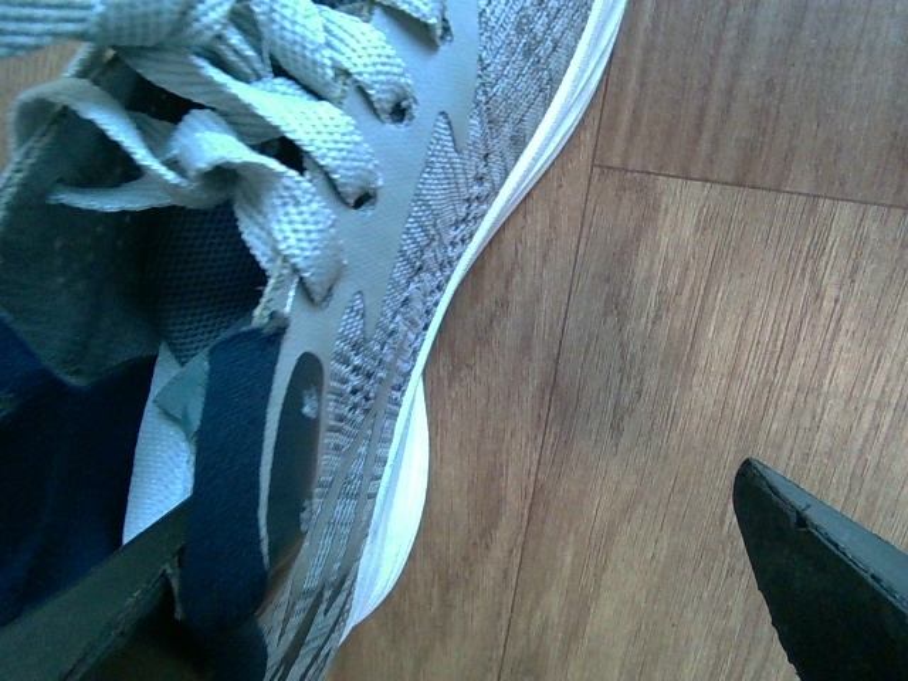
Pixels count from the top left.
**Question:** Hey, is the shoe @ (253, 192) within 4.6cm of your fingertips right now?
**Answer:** No.

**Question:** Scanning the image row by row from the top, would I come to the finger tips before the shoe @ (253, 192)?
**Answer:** No.

